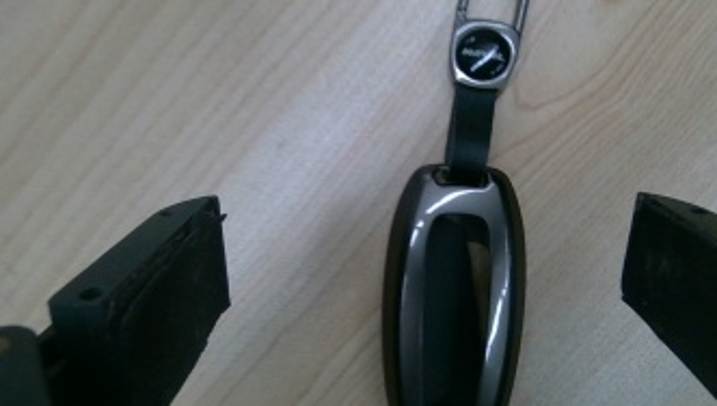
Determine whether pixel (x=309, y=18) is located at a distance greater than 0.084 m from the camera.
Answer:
yes
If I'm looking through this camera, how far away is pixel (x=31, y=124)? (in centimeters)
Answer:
It's about 16.3 cm away.
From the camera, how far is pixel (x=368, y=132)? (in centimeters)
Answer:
Approximately 15.1 cm.
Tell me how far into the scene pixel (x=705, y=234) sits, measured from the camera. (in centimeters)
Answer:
Its depth is about 7.4 cm.
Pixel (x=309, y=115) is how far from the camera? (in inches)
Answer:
Pixel (x=309, y=115) sits about 6.0 in away.
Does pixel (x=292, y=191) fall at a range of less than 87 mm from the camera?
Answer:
no
